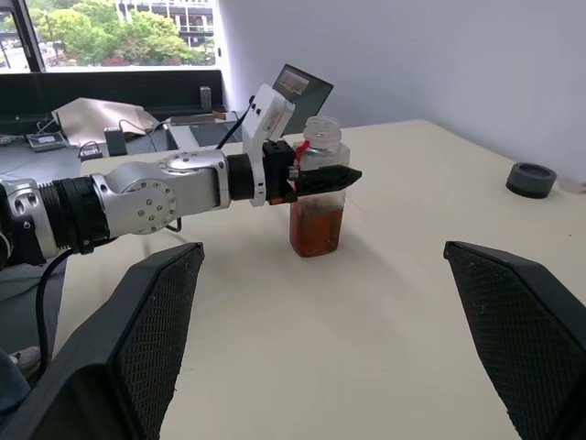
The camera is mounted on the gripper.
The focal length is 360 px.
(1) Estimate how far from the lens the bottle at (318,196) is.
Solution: From where the picture was taken, the bottle at (318,196) is about 39.0 cm away.
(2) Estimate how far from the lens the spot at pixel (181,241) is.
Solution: From where the picture was taken, the spot at pixel (181,241) is about 43.2 cm away.
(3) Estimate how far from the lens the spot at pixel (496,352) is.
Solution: From where the picture was taken, the spot at pixel (496,352) is about 7.9 cm away.
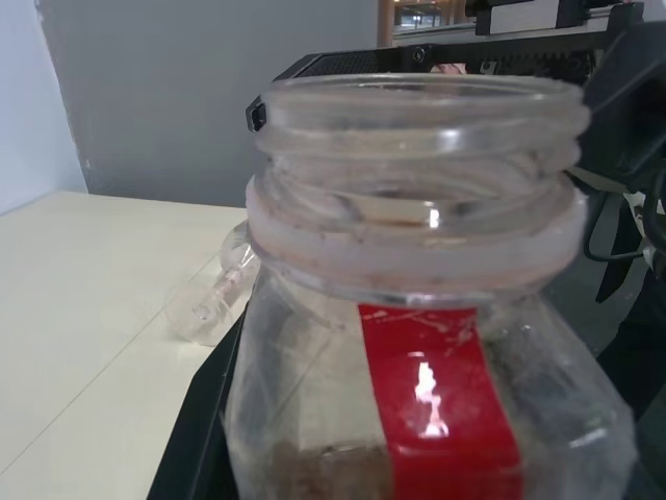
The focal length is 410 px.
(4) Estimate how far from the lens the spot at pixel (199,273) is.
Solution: From where the picture was taken, the spot at pixel (199,273) is about 46.5 cm away.
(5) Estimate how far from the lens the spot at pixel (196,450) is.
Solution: From where the picture was taken, the spot at pixel (196,450) is about 6.0 cm away.
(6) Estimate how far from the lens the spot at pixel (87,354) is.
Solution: From where the picture was taken, the spot at pixel (87,354) is about 35.2 cm away.
